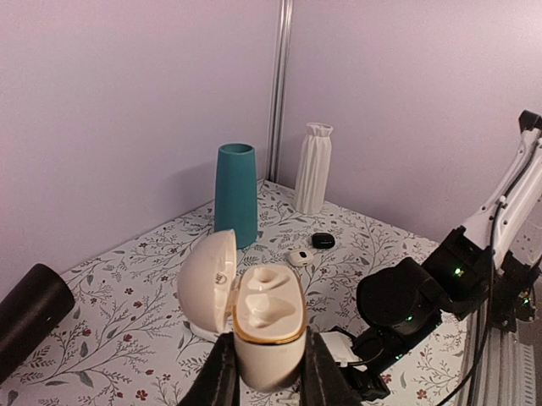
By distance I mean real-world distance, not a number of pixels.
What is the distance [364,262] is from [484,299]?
361 mm

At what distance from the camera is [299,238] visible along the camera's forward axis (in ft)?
2.225

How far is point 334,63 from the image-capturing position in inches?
29.95

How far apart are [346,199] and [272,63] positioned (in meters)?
0.487

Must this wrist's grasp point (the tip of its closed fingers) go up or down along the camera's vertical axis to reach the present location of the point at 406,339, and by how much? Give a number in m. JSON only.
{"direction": "down", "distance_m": 0.104}

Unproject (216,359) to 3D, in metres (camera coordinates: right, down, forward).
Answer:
(-0.014, 0.044, 0.070)

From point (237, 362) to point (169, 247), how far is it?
0.570m

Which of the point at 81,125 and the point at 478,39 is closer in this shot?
the point at 81,125

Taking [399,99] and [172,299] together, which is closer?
[172,299]

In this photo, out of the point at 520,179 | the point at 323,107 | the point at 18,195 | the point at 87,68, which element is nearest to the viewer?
the point at 520,179

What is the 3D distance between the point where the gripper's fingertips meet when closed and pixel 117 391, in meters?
0.358

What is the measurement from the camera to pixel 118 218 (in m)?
0.571

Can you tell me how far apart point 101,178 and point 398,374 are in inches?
24.84

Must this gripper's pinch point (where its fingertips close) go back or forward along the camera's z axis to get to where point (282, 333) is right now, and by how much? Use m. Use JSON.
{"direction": "back", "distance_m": 0.023}

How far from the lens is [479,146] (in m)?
0.597

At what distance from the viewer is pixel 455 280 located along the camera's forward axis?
0.266 m

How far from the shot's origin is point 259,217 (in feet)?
2.458

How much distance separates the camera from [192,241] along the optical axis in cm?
63.2

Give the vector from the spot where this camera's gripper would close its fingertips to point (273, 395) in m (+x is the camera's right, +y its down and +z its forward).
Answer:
(0.007, 0.209, 0.230)

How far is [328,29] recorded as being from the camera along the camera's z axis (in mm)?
730

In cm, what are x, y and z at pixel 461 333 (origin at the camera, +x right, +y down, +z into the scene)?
(36.0, 25.1, 41.4)

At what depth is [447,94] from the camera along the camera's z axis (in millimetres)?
607

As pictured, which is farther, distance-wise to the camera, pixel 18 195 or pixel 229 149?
pixel 229 149

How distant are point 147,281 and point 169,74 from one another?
429 millimetres

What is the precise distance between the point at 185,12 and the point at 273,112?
456mm

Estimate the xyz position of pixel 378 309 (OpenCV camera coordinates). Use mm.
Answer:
(102, 103, 243)

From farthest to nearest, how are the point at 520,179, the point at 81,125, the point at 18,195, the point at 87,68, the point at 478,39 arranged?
the point at 478,39
the point at 81,125
the point at 87,68
the point at 18,195
the point at 520,179
